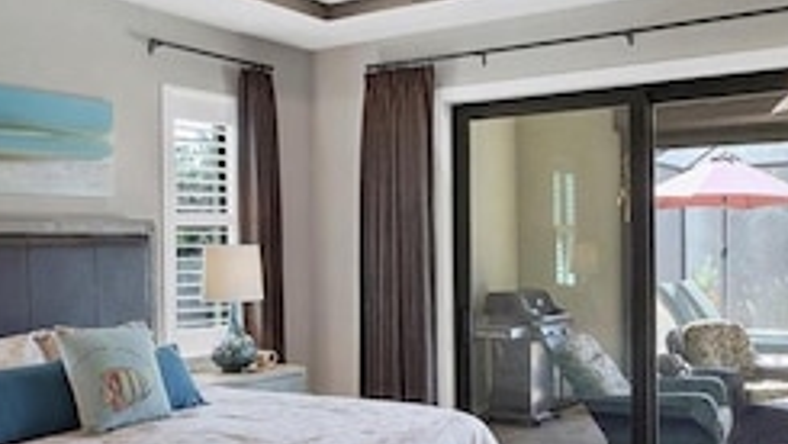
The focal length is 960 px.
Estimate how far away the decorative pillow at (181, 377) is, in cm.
406.6
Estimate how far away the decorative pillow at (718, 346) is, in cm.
500.8
